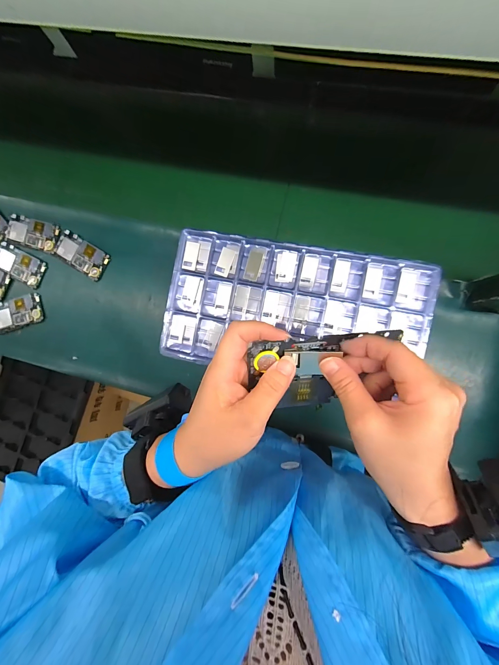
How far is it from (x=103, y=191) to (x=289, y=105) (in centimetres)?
42.3

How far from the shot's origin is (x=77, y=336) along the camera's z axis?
2.018 ft

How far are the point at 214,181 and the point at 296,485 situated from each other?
63.1 cm

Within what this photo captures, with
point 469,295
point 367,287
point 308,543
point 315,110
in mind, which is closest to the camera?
point 308,543

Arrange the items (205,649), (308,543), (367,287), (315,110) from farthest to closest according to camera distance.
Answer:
(315,110), (367,287), (308,543), (205,649)

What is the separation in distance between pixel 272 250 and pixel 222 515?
1.146 ft

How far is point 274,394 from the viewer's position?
21.5 cm

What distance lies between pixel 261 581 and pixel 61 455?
21.3cm

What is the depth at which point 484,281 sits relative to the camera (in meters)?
0.470

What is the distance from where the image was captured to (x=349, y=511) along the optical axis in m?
0.238

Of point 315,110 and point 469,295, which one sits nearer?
point 469,295

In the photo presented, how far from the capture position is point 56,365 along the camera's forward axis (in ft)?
2.042

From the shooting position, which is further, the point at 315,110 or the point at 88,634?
the point at 315,110

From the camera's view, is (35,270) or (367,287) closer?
(367,287)

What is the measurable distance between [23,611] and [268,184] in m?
0.704

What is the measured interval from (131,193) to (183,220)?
0.127 meters

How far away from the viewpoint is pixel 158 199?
62.5cm

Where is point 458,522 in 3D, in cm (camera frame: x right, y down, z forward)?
(13.6, 12.4, 18.9)

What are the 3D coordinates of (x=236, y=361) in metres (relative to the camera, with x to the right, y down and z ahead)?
(-0.009, 0.021, 0.213)

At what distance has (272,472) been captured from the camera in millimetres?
278

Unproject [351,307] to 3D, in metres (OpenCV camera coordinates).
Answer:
(0.149, -0.037, 0.426)

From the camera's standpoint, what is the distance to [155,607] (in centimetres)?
16.1

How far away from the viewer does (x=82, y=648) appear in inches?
5.54
